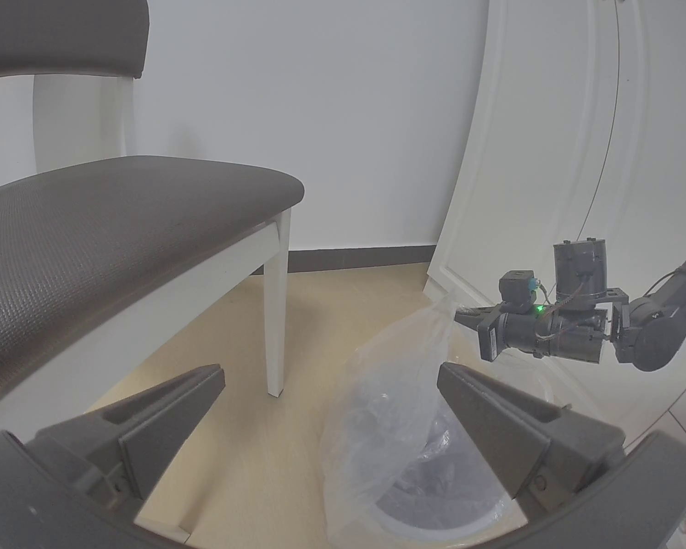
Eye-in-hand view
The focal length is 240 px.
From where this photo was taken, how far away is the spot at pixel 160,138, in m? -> Approximately 0.472 meters.
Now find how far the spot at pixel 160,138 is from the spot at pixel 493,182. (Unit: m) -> Approximately 0.928 meters.
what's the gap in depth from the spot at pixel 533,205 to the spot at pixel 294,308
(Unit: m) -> Approximately 0.248 meters.
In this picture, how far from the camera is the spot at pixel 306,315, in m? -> Approximately 0.703 meters.
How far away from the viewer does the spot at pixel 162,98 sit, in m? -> Approximately 0.415 meters.
